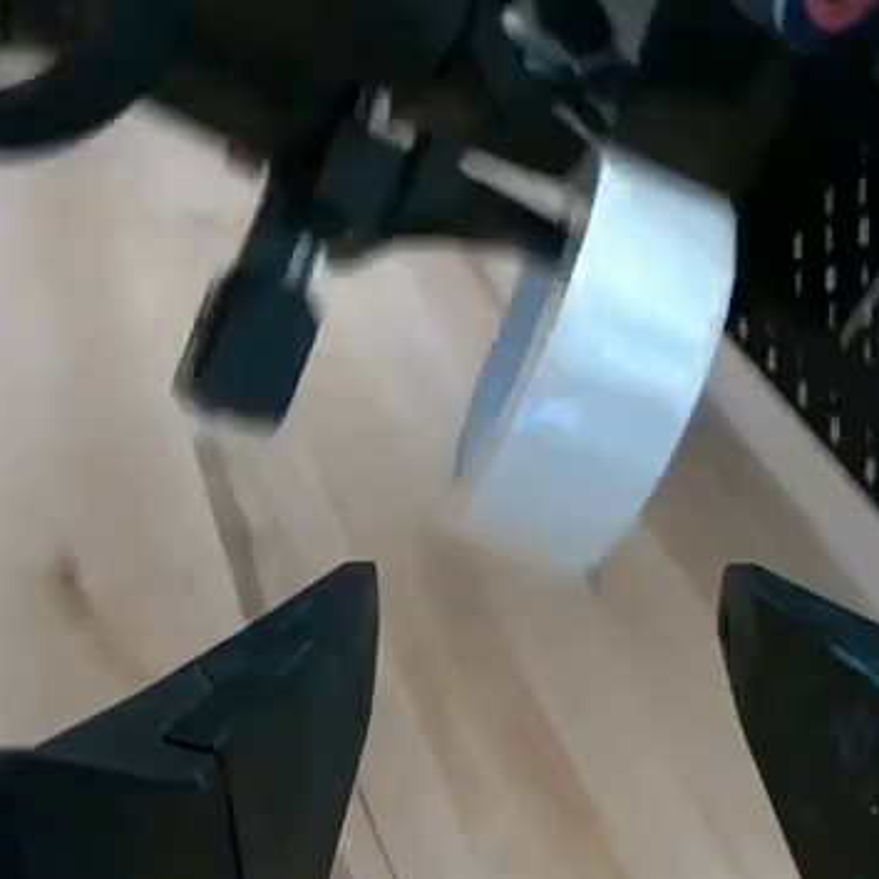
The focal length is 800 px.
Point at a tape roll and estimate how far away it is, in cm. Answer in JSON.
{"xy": [602, 358], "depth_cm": 17.8}
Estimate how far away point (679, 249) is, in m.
0.188
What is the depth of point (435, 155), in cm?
19.4
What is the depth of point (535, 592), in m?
0.310
